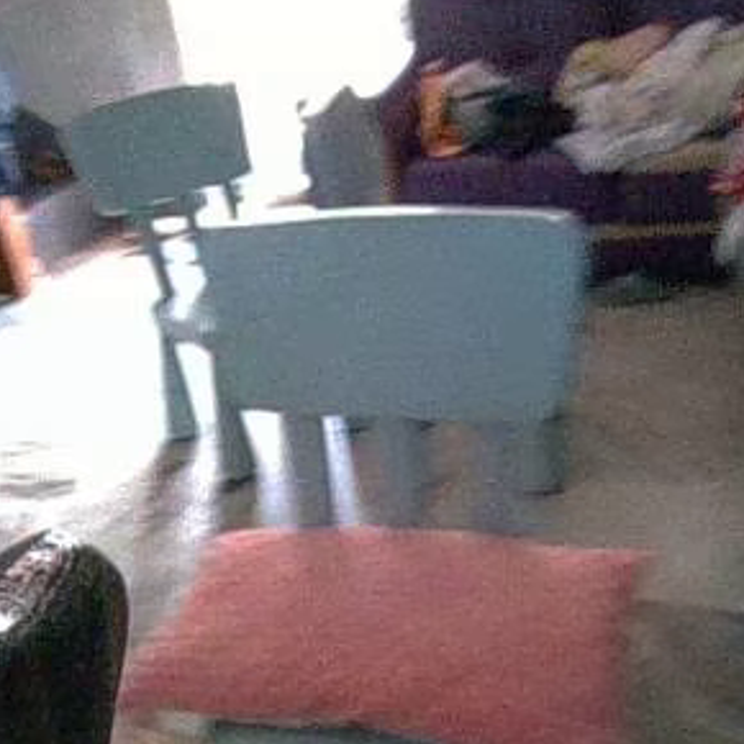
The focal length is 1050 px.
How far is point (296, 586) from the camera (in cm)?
89.4
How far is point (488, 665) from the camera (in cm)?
79.4
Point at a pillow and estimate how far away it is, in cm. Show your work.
Pixel: (463, 640)
Edges: (182, 607), (621, 677)
Size in the image = √((621 − 182)² + (677 − 607)²) = 445 px
Actual size ≈ 37.2 cm
Distance from the camera = focal length × actual size ÷ size in the image = 1050 × 37.2 ÷ 445 = 87.8 cm
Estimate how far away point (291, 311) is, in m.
0.930
